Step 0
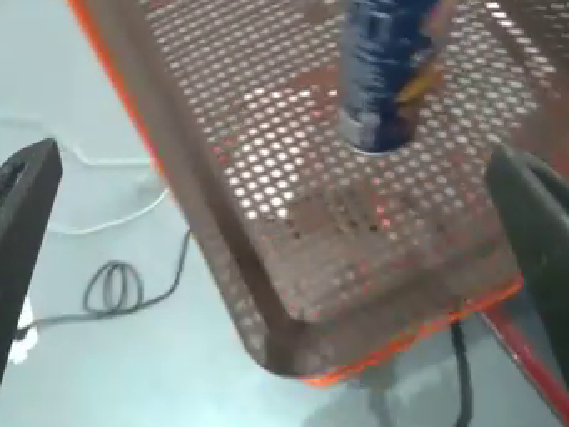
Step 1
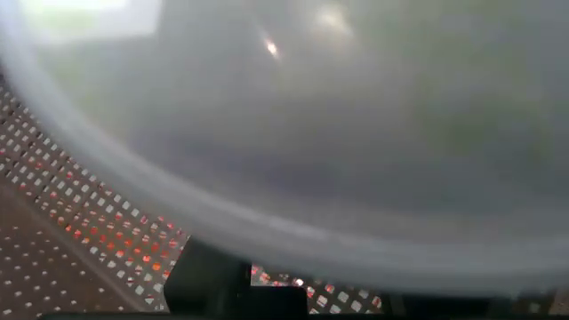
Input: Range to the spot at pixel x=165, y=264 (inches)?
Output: 9.3 inches.
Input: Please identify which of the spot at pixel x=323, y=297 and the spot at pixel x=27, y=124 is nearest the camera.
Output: The spot at pixel x=323, y=297.
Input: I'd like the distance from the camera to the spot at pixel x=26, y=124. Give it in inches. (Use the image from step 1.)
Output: 11.8 inches.
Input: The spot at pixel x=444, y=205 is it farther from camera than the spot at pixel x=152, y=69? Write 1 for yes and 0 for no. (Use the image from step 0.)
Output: 0
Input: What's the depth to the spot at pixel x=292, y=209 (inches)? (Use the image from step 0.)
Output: 17.9 inches.
